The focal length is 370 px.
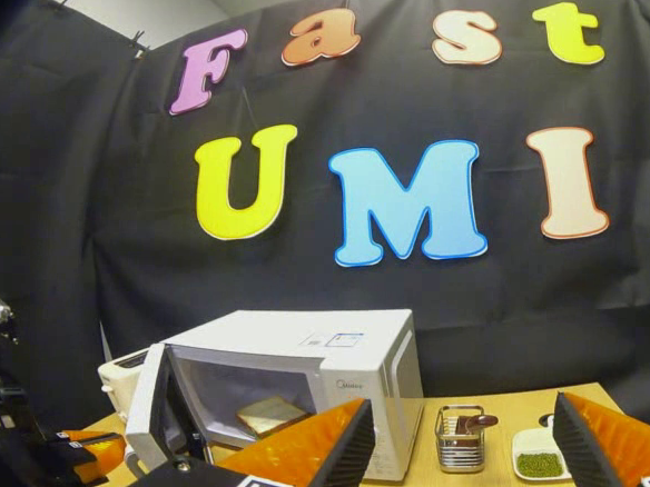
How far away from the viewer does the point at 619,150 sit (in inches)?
23.40

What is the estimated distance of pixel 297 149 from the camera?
877 mm

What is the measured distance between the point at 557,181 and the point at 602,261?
0.238 metres

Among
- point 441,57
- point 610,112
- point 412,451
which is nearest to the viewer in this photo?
point 412,451

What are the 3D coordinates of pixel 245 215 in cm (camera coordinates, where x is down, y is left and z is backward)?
(-8.1, 21.0, -90.6)

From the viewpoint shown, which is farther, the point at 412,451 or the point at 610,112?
the point at 610,112

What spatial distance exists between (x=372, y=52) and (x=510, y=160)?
1.646ft

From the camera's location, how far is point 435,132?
2.524ft

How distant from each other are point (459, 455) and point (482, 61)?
38.15 inches

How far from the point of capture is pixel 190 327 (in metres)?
0.968

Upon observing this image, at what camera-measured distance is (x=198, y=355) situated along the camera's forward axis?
0.523 meters

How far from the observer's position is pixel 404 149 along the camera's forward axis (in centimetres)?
79.1

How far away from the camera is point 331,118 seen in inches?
33.68

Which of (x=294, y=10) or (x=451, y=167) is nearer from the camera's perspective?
(x=451, y=167)

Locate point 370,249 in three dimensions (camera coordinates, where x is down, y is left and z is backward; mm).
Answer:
(16, -102, -806)

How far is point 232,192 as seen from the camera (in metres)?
0.930

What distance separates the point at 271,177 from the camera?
2.912 ft

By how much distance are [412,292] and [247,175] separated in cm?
54.0

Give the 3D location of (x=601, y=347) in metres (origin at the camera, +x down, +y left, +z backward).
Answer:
(0.275, -0.597, -0.584)

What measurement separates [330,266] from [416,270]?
0.203 meters

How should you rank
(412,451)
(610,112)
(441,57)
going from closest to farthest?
(412,451)
(610,112)
(441,57)

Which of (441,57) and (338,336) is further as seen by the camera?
(441,57)

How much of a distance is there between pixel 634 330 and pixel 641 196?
372mm
